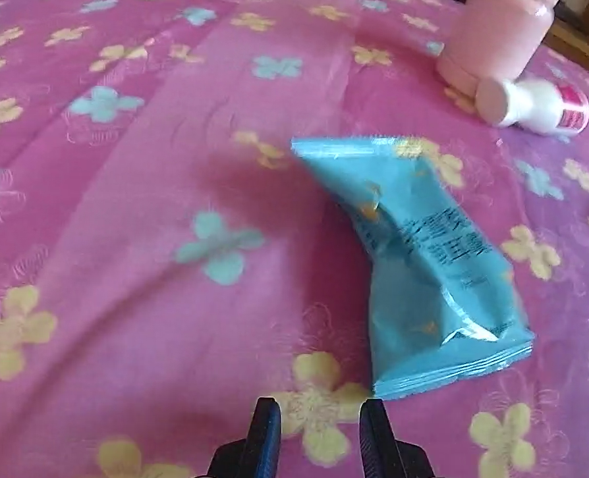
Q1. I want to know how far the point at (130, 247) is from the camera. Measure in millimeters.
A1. 164 mm

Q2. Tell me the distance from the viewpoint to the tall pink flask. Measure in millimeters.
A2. 244 mm

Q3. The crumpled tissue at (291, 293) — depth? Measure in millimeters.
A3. I can't see the crumpled tissue here.

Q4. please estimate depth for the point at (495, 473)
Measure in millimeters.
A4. 128 mm

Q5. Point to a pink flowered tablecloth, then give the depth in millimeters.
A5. (61, 182), 181 mm

